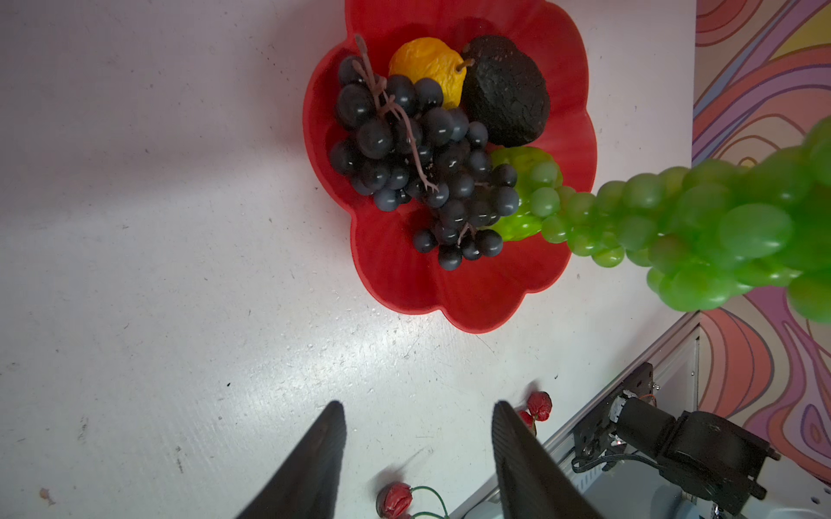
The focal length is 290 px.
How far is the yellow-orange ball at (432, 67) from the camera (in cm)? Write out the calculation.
Physical size ≈ 4.5 cm
Opposite edges: (400, 47), (462, 86)
Size in the image = sqrt((462 - 400)^2 + (86 - 47)^2) = 73 px
Distance = focal length * physical size / size in the image = 290 * 4.5 / 73 = 17.9 cm
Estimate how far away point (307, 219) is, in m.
0.20
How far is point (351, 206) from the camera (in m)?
0.17
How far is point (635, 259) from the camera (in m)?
0.15
